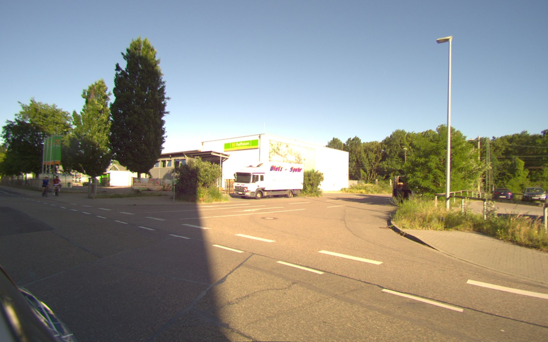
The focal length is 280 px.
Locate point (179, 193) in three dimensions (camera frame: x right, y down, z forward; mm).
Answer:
(-7927, 2010, 25064)

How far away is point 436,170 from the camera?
66.5 ft

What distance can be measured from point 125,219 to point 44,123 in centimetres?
3905

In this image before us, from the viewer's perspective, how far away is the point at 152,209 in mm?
19670

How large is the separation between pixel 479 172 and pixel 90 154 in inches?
1609

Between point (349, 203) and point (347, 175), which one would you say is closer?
point (349, 203)

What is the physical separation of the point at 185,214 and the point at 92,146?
25.6 meters

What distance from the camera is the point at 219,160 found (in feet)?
149

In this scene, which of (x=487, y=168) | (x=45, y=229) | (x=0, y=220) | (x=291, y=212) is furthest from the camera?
(x=487, y=168)

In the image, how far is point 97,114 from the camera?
114ft

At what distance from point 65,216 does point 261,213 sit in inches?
367

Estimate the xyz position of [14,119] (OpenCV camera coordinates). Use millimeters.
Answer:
(-36674, -7129, 40993)

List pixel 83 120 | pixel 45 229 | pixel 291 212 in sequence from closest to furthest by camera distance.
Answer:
pixel 45 229
pixel 291 212
pixel 83 120

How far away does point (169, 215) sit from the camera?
14.5 m

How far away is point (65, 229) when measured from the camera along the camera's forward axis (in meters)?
8.41

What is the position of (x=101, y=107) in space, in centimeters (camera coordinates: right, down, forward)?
(-2113, -766, 3582)

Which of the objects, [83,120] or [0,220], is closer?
[0,220]

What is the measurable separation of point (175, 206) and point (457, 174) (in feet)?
68.0

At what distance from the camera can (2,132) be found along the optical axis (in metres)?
39.7

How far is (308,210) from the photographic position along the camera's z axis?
19753 mm

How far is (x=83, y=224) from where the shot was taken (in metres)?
9.60

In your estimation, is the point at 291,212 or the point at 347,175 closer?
the point at 291,212

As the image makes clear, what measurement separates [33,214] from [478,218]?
18177 millimetres
